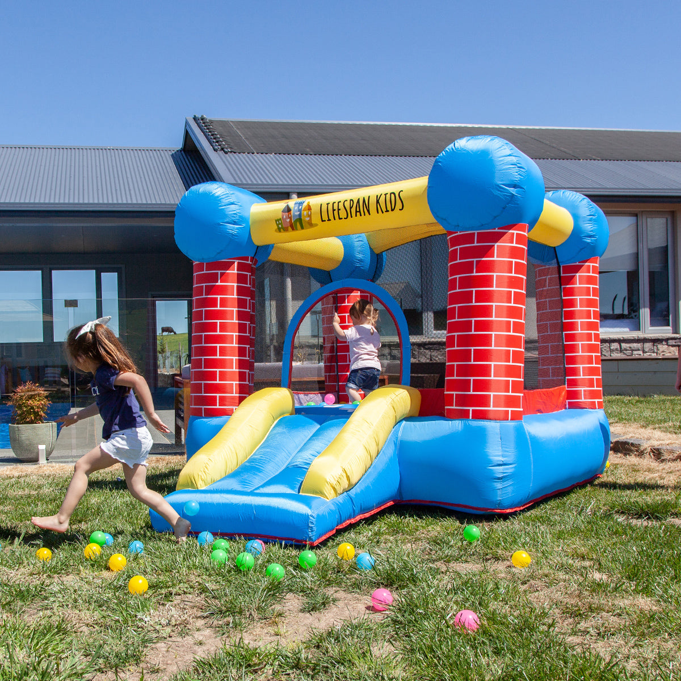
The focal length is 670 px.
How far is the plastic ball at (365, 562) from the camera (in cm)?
353.9
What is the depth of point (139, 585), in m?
3.162
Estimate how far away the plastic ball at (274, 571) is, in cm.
333.8
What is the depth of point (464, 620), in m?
2.711
